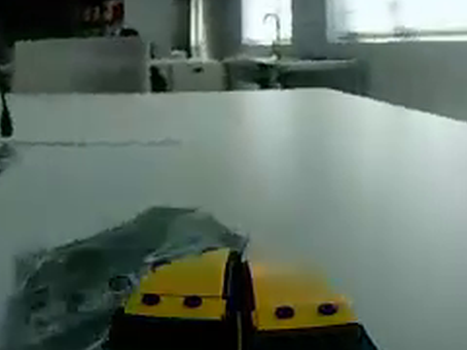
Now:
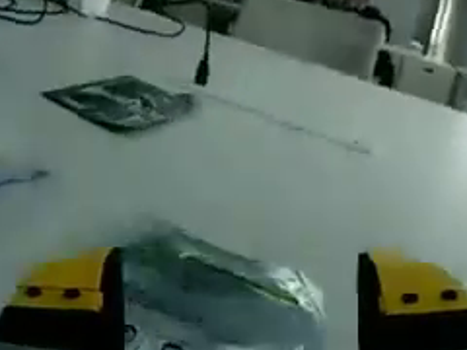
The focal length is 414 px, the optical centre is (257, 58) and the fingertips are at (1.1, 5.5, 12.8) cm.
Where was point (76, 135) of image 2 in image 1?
out of view
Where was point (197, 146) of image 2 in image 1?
[32, 185]
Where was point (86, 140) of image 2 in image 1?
out of view
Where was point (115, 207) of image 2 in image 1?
out of view
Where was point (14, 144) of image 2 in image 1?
out of view
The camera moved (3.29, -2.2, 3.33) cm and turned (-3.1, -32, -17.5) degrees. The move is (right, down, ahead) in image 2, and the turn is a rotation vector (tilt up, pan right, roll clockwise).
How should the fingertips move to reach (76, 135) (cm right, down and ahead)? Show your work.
Match in image 1: out of view, so can't triangulate
Depth ≈ 31.9 cm
Right of the camera ≈ -15.2 cm
Down from the camera ≈ 6.4 cm
From the fingertips = (right, down, depth) - fingertips = (-15.2, 6.4, 31.9) - (1.1, 5.5, 12.8) = (-16.3, 0.9, 19.1) cm
Between the fingers? no
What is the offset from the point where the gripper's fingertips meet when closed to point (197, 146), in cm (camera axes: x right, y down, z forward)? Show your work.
Match in image 1: (32, 185)
Lens distortion: too large to triangulate
Depth ≈ 37.2 cm
Right of the camera ≈ -5.6 cm
Down from the camera ≈ 8.1 cm
From the fingertips = (right, down, depth) - fingertips = (-5.6, 8.1, 37.2) - (1.1, 5.5, 12.8) = (-6.7, 2.6, 24.4) cm
Between the fingers? no
